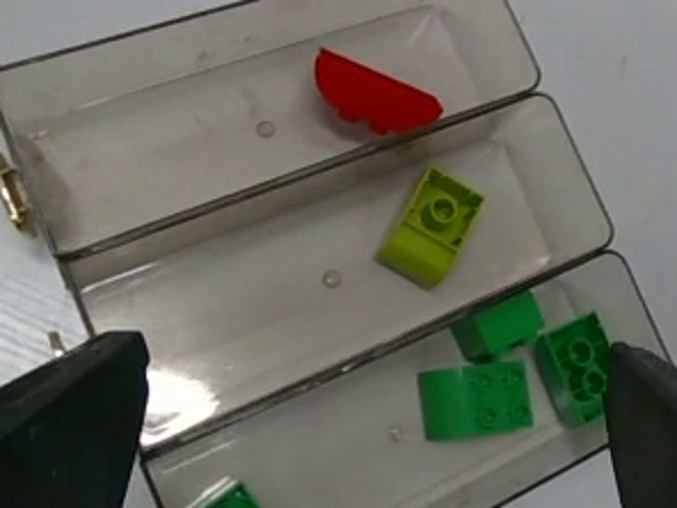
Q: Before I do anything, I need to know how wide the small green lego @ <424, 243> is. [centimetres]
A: about 3.1cm
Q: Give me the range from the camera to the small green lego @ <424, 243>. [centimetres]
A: about 41.6cm
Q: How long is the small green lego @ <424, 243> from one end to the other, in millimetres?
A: about 52mm
